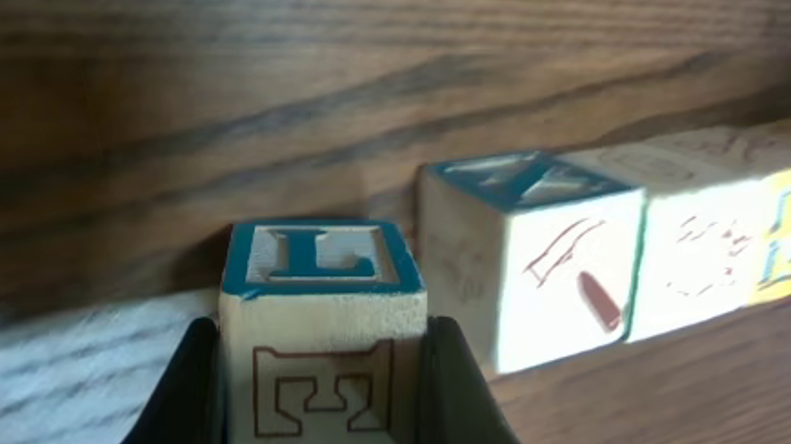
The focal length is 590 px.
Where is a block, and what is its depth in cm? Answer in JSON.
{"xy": [320, 301], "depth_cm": 8.2}
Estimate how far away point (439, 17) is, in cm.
11.4
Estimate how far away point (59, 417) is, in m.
0.11
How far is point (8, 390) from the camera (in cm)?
10.2
